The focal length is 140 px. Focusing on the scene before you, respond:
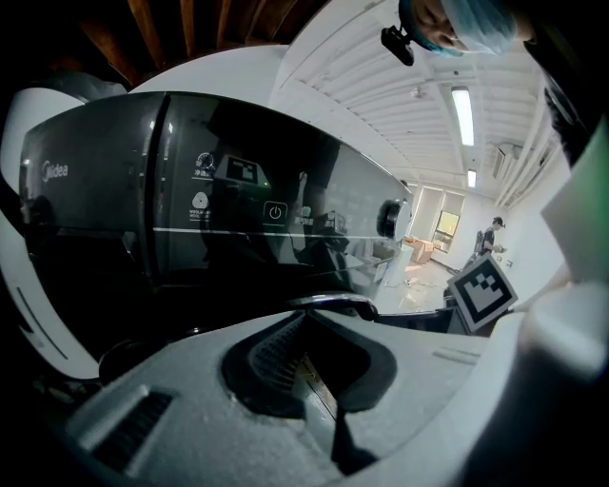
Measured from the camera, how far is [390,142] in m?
2.878

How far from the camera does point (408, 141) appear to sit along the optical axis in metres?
2.490

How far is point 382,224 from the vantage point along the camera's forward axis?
189 millimetres

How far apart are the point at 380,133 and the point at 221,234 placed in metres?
4.024

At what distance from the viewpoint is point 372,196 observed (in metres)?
0.159

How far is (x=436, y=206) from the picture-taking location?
397.8 centimetres

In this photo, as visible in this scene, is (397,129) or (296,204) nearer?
(296,204)

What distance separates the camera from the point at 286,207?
108 mm

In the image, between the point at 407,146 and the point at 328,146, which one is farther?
the point at 407,146

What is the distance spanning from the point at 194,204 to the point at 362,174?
0.152 metres

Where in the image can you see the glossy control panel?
(189, 210)

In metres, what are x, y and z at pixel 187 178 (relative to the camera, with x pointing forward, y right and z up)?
(0.068, -0.070, 0.037)

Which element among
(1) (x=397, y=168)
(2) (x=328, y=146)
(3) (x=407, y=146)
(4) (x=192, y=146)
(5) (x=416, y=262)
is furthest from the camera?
(1) (x=397, y=168)

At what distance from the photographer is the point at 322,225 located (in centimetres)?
13.2

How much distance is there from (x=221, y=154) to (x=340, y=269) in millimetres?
160

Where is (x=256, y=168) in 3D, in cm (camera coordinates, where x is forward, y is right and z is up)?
(8.7, -3.2, 4.8)

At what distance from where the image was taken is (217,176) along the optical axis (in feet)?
0.252

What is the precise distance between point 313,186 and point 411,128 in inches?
141.15
